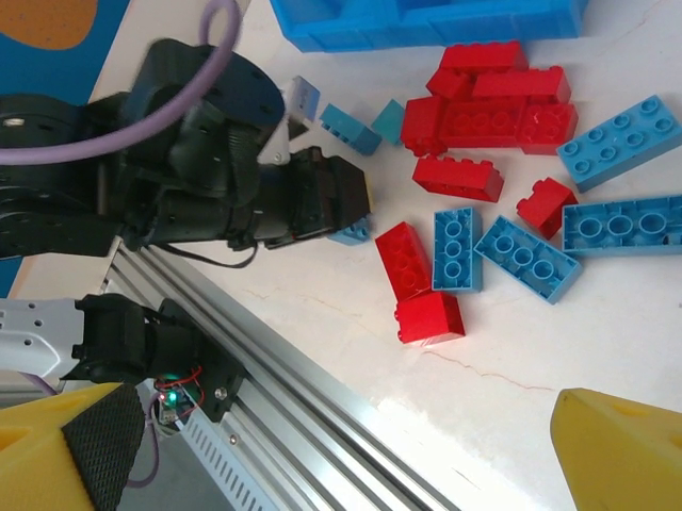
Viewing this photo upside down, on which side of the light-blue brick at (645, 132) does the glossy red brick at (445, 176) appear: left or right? right
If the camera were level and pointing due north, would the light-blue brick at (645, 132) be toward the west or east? east
